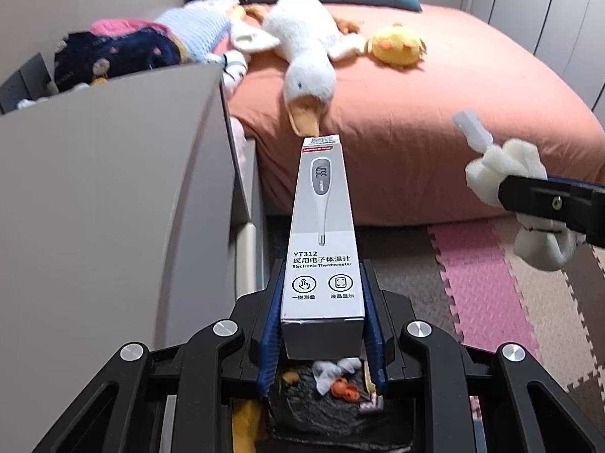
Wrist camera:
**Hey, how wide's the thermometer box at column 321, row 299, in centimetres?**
~2.6 centimetres

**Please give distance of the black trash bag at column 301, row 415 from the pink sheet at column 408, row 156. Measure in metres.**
~0.773 metres

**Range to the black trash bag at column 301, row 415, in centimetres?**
~67.3 centimetres

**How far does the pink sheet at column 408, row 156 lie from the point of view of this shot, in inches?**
~33.7 inches

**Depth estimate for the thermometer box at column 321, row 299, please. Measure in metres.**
~0.096 metres

